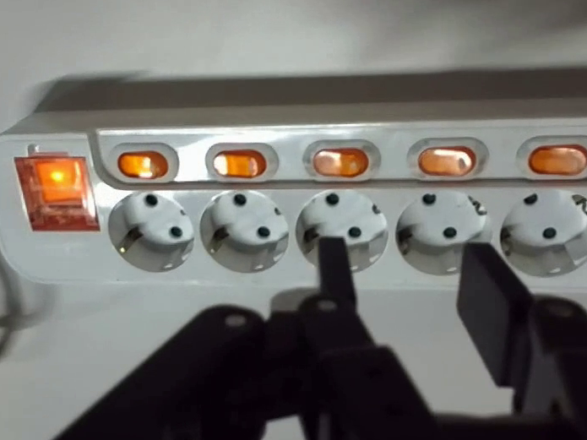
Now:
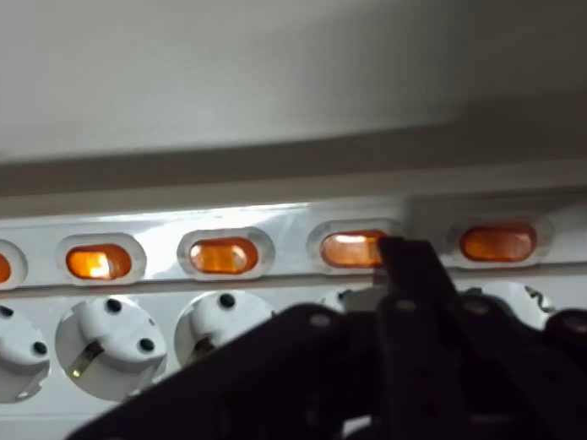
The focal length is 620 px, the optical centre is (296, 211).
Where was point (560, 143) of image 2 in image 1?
out of view
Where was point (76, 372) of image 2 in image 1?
[212, 250]
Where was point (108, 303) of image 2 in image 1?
[235, 198]
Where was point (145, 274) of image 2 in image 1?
[276, 175]
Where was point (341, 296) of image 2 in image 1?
[428, 198]
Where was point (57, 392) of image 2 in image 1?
[197, 264]
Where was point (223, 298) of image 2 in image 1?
[329, 197]
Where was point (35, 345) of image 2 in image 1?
[172, 229]
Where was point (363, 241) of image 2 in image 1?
[453, 154]
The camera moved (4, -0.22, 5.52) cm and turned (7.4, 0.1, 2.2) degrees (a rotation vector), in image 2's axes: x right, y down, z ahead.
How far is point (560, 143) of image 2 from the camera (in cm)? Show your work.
Same point in image 1: out of view, so can't triangulate
Depth by eye ≈ 21.0 cm
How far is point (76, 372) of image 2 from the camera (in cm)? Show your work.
Same point in image 1: (212, 250)
Lens distortion: small
With the camera's turn undone = (212, 250) rotated by (-7.4, -0.1, -2.2) degrees = (213, 335)
Disparity in x = 213 - 76 = 137 px
Pixels from centre = 213 - 296 = -83 px
Depth = (focal length * move right - pixels from centre * move ahead) / disparity = (620 * 4 - (-83) * 5.52) / 137 = (2480 - (-458.16)) / 137 = 2938.16 / 137 = 21.4 cm
